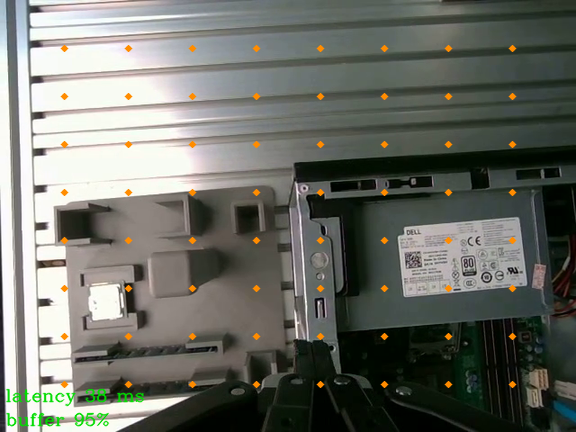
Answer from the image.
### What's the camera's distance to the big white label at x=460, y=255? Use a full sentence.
The depth of the big white label at x=460, y=255 is 0.217 m.

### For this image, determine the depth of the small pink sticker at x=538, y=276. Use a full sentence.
From where the picture was taken, the small pink sticker at x=538, y=276 is about 0.217 m away.

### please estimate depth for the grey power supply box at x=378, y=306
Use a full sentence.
Seen from the camera, the grey power supply box at x=378, y=306 lies at a depth of 0.215 m.

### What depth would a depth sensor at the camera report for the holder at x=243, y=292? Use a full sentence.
The range from the camera to the holder at x=243, y=292 is 0.366 m.

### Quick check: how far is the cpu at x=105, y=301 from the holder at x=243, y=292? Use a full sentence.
The vector from the cpu at x=105, y=301 to the holder at x=243, y=292 has a length of 0.136 m.

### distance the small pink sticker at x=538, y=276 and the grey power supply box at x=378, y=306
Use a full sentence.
Going straight from the small pink sticker at x=538, y=276 to the grey power supply box at x=378, y=306 covers 0.102 m.

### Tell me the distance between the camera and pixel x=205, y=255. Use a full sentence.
The depth at pixel x=205, y=255 is 0.310 m.

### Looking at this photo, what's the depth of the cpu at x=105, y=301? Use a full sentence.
The depth of the cpu at x=105, y=301 is 0.350 m.

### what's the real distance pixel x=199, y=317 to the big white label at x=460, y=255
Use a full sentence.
The distance separating pixel x=199, y=317 and the big white label at x=460, y=255 is roughly 0.258 m.

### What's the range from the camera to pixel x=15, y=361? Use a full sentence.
In this image, the depth of pixel x=15, y=361 is roughly 0.364 m.

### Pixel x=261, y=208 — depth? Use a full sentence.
Measured from the camera, pixel x=261, y=208 is 0.333 m away.

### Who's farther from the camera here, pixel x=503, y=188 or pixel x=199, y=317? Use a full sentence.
Given pixel x=503, y=188 and pixel x=199, y=317, the farther one from the lens is pixel x=199, y=317.

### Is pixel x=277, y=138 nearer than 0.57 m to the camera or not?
Yep.

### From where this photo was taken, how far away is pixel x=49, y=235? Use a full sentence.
Measured from the camera, pixel x=49, y=235 is 0.374 m away.

